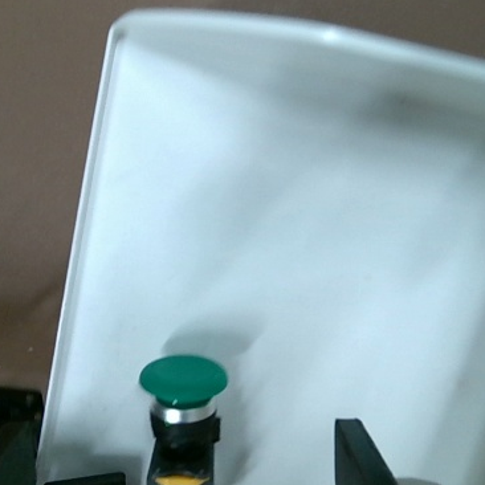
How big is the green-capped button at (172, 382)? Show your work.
Actual size ≈ 3.8 cm
Endpoints: (139, 382), (227, 382)
Apparent size = 227 - 139 = 88 px
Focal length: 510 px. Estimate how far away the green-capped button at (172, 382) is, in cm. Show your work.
Depth = focal length * actual size / apparent size = 510 * 3.8 / 88 = 22.0 cm
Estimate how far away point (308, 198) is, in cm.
22.9
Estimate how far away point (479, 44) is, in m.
0.295
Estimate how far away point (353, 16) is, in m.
0.292
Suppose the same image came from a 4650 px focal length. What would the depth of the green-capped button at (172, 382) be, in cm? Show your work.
Depth = focal length * actual size / apparent size = 4650 * 3.8 / 88 = 200.8 cm
